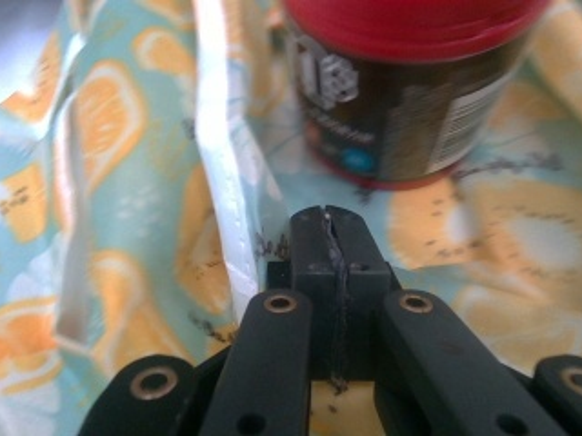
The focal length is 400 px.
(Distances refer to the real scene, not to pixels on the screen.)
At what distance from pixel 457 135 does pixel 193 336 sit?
8.8 cm

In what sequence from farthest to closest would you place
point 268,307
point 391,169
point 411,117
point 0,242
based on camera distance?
point 0,242 → point 391,169 → point 411,117 → point 268,307

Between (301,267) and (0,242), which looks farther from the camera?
(0,242)

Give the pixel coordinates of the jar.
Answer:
(406, 91)

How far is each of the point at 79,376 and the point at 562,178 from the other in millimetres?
158

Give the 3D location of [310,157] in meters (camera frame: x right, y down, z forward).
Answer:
(0.007, -0.022, 0.141)

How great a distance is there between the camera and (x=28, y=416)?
0.12 m

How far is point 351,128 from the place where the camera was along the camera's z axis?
10.7 cm

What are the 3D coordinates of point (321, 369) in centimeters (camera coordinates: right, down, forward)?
(0.6, 3.0, 7.8)

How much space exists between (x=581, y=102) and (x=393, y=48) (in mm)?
77

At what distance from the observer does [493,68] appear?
3.39 inches

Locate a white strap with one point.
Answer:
[224, 173]

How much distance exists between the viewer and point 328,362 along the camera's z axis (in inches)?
3.07

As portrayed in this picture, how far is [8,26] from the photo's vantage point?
19.5 cm

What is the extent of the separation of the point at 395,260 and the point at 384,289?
0.05m

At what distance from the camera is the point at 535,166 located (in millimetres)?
123

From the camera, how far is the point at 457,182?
5.05 inches

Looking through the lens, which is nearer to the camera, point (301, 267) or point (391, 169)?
point (301, 267)

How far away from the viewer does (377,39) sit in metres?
0.08
